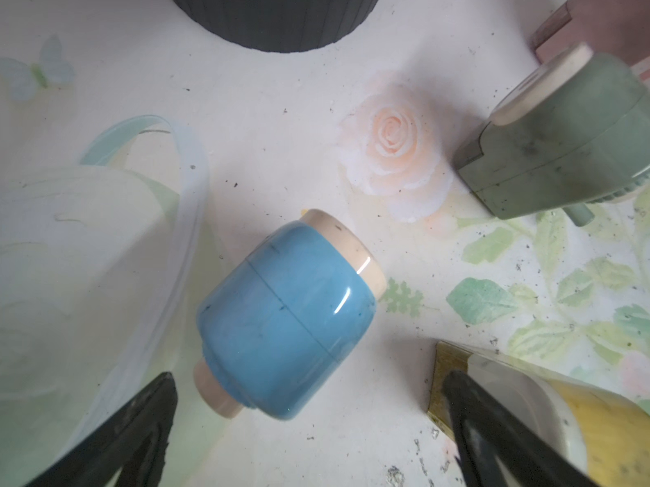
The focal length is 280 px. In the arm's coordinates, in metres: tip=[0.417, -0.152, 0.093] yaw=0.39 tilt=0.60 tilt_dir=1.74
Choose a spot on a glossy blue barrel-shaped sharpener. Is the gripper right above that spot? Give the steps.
Glossy blue barrel-shaped sharpener: pixel (287, 314)
Spot straight below the gripper: (312, 383)
Gap right in the picture ≈ -0.009 m
Gap up in the picture ≈ 0.024 m
Picture right, in the arm's axes = (cos(yaw), sin(yaw)) = (cos(0.39), sin(0.39)) = (0.925, 0.380)
Picture up, in the arm's axes = (-sin(yaw), cos(yaw)) = (-0.380, 0.925)
Move = gap right × picture right + gap up × picture up = -0.009 × (0.925, 0.380) + 0.024 × (-0.380, 0.925) = (-0.017, 0.019) m
Goal = tip + move = (0.417, -0.152) + (-0.017, 0.019) = (0.400, -0.133) m
Length of the move = √((-0.017)² + 0.019²) = 0.025 m
Lined up (within 0.02 m)? 0.025 ≥ 0.02, so no
